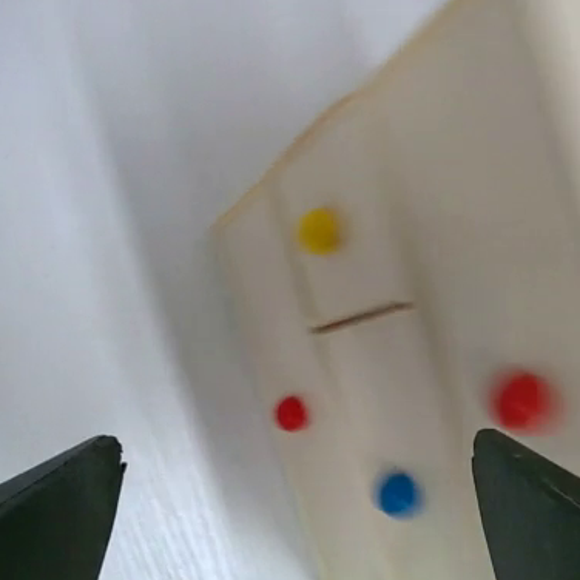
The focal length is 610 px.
The distance from the camera to the yellow knob at pixel x=320, y=238 is 24.4 centimeters.
From the end effector fingertips to the red knob at pixel x=525, y=401 it is 7.2 centimeters.
Seen from the wrist camera, the yellow knob at pixel x=320, y=238 is offset from the fingertips by 0.7 centimeters right.
